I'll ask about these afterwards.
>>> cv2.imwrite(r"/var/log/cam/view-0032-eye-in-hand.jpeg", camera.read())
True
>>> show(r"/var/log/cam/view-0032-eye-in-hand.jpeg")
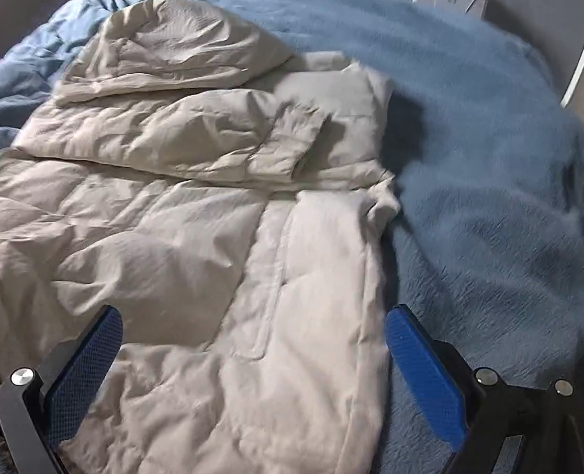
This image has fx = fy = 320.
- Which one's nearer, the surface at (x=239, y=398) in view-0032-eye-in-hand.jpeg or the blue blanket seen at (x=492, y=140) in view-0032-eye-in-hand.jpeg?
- the surface at (x=239, y=398) in view-0032-eye-in-hand.jpeg
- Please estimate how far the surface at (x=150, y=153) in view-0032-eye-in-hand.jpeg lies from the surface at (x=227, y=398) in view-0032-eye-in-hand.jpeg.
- 10 inches
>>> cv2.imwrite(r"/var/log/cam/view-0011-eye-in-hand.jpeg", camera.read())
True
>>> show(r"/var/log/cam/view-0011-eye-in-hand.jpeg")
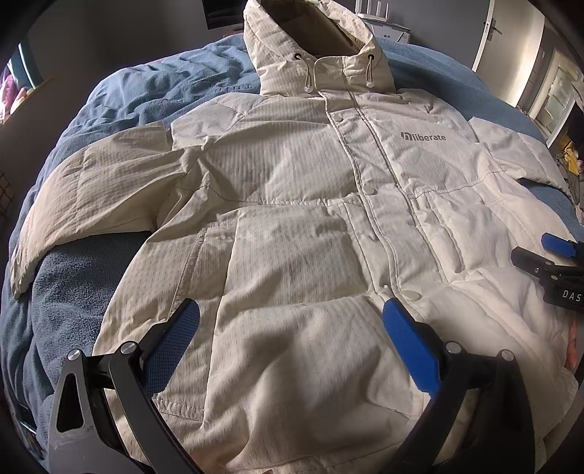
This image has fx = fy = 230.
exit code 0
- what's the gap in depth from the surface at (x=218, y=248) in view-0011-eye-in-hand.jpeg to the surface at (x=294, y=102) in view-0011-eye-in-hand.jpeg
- 5 inches
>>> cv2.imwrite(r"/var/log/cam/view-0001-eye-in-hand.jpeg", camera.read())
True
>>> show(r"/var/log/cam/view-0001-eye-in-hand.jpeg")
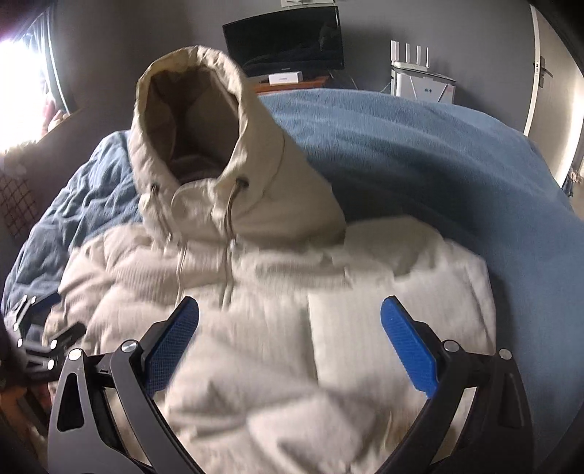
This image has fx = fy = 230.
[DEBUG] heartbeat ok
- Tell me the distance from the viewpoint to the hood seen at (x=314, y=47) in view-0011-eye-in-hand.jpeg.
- 13 inches
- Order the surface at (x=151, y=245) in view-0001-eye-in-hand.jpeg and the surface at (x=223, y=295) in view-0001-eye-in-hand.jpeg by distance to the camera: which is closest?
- the surface at (x=223, y=295) in view-0001-eye-in-hand.jpeg
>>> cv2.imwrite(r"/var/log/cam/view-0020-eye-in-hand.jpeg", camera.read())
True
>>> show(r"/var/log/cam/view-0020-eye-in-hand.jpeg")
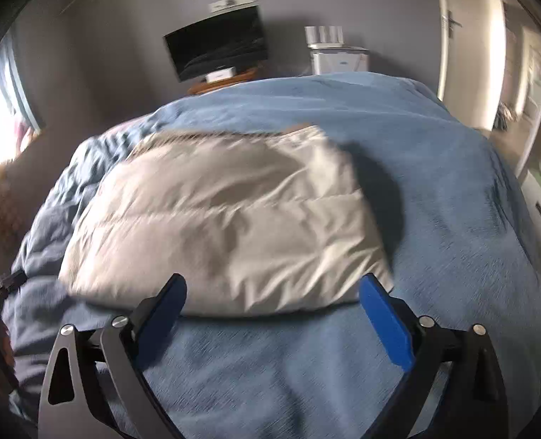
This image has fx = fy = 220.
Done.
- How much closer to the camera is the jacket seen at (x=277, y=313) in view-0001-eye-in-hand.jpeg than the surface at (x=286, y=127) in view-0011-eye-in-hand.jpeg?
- 5 inches
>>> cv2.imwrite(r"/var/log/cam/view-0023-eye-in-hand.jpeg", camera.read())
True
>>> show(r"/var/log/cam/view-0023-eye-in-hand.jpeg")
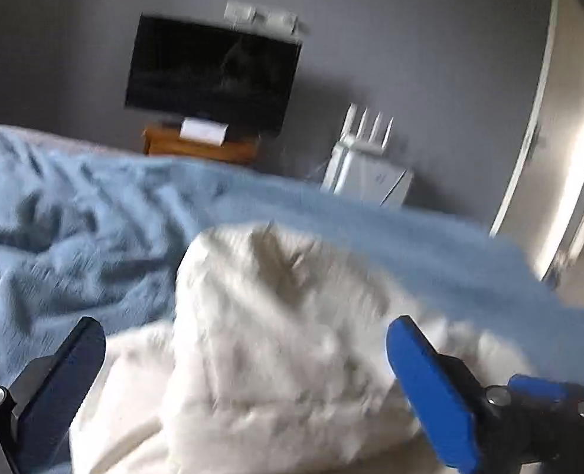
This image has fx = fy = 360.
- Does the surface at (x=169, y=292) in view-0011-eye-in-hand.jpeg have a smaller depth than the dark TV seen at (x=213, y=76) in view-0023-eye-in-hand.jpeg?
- yes
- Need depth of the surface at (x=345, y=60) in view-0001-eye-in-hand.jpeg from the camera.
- 42 inches
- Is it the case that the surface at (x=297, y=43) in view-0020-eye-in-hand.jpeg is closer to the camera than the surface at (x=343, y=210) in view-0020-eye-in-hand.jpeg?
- no
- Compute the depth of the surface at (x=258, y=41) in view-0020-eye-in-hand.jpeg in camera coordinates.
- 45 inches
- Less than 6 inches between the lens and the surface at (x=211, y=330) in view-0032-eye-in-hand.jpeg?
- no
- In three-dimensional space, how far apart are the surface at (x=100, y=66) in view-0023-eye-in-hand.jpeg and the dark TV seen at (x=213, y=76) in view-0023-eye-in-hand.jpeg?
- 24 inches
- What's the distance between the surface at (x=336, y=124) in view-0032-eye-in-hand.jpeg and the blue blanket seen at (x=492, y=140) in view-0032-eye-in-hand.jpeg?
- 9 inches
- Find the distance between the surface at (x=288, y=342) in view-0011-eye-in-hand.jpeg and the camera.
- 5 inches
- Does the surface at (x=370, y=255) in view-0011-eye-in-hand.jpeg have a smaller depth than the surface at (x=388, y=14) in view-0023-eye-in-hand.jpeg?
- yes
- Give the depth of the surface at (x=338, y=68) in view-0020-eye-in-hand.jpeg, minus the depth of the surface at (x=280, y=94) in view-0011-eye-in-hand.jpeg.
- 33 inches
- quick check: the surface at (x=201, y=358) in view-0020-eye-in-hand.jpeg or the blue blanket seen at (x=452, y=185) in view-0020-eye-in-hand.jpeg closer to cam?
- the surface at (x=201, y=358) in view-0020-eye-in-hand.jpeg
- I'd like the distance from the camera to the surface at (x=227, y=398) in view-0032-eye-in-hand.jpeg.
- 6 inches
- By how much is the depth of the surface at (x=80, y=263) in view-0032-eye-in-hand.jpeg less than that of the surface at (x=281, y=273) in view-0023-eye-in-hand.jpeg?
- 5 inches
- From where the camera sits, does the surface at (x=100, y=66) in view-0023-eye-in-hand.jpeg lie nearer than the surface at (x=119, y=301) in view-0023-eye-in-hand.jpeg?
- no
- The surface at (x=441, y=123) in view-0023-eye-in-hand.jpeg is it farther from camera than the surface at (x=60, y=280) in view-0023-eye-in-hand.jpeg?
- yes
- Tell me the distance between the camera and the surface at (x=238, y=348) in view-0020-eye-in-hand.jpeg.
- 8 inches
